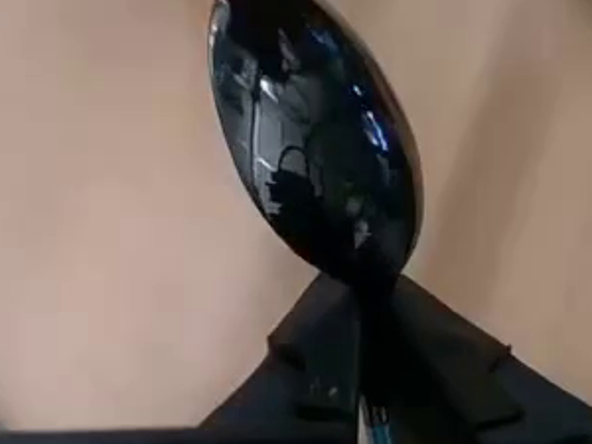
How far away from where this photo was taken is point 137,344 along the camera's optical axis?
0.201 meters

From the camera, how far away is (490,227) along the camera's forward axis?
0.687ft

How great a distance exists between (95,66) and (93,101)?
0.044ft

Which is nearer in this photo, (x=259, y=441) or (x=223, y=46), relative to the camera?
(x=259, y=441)

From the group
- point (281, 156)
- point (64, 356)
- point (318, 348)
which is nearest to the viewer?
point (318, 348)

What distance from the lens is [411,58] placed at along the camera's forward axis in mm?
222

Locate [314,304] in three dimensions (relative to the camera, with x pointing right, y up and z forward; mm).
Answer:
(3, -12, 93)

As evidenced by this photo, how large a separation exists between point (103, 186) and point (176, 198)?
0.025m

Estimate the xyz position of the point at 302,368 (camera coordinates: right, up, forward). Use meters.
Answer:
(0.001, -0.016, 0.072)

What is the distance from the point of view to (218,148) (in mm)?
215

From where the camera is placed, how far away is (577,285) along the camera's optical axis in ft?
0.673

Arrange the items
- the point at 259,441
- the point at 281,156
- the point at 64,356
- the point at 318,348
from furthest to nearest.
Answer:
the point at 64,356, the point at 281,156, the point at 318,348, the point at 259,441

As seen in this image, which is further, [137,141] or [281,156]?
[137,141]

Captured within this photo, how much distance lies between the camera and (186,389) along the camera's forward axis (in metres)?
0.199

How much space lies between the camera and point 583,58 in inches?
8.74

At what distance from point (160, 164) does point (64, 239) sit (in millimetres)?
39

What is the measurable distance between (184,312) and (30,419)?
0.181ft

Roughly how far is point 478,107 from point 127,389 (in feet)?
0.484

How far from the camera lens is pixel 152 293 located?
205 millimetres

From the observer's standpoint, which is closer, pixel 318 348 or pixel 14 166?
pixel 318 348

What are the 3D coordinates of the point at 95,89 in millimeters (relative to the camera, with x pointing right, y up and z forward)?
(-69, 45, 220)

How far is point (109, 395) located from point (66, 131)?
88 millimetres

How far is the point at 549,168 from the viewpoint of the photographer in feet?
0.701
